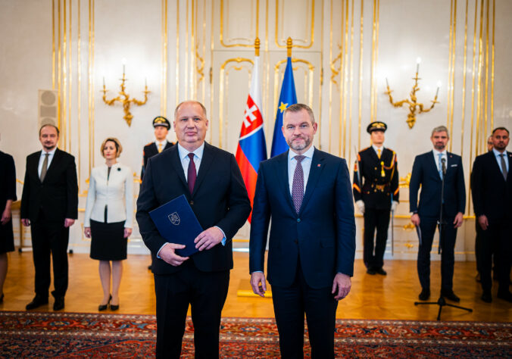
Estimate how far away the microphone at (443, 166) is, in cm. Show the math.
Edges: (443, 157), (444, 176)
Real span parallel to the image plane: about 16.5 cm
Span in the image = sqrt((444 - 443)^2 + (176 - 157)^2) = 19 px
Focal length: about 410 px
Distance from the camera = focal length * real span / span in the image = 410 * 16.5 / 19 = 356.1 cm
